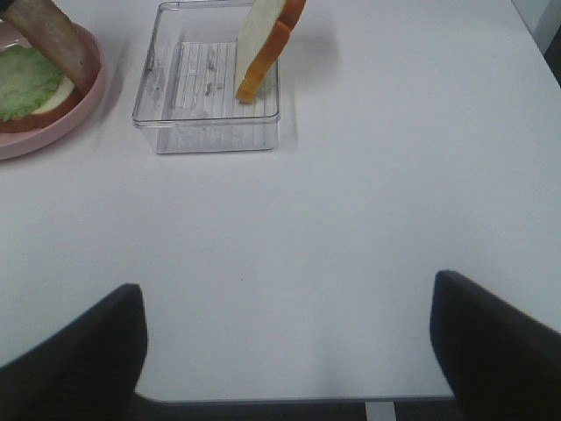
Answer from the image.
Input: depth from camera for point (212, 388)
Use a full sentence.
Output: Seen from the camera, point (212, 388) lies at a depth of 30.9 cm.
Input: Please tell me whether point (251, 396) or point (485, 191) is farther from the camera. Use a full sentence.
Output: Seen from the camera, of point (251, 396) and point (485, 191) the further one is point (485, 191).
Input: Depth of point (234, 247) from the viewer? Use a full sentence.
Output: Seen from the camera, point (234, 247) lies at a depth of 37.1 cm.
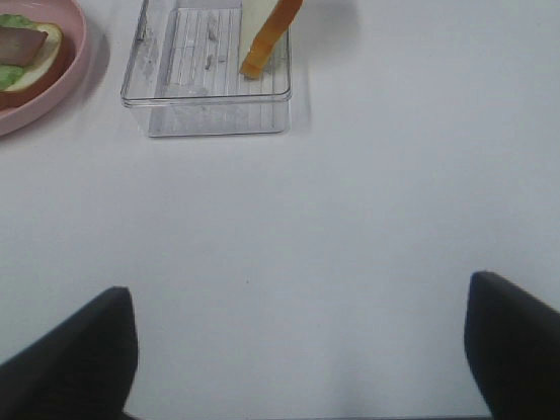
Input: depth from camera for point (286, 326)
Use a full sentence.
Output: Seen from the camera, point (286, 326) lies at a depth of 34.0 cm.
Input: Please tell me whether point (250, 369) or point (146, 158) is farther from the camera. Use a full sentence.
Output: Seen from the camera, of point (250, 369) and point (146, 158) the further one is point (146, 158).
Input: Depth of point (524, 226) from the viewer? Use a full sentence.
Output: Seen from the camera, point (524, 226) lies at a depth of 37.1 cm.
